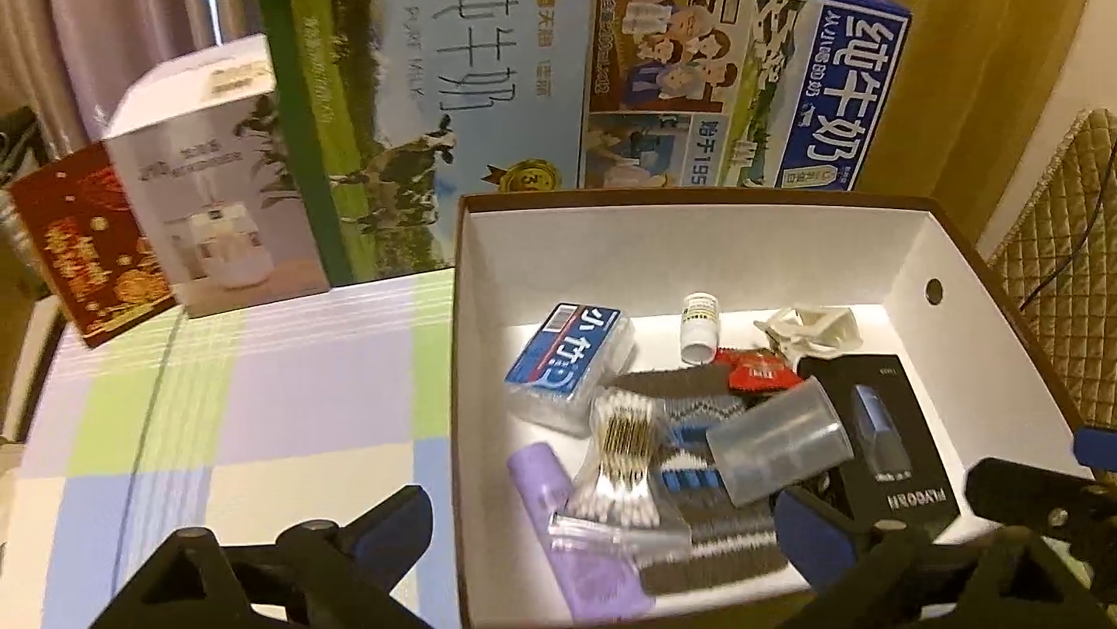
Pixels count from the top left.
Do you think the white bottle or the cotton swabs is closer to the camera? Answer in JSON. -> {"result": "cotton swabs"}
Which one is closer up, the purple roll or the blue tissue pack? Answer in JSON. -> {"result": "purple roll"}
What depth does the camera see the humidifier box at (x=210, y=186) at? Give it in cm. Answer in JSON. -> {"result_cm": 31.6}
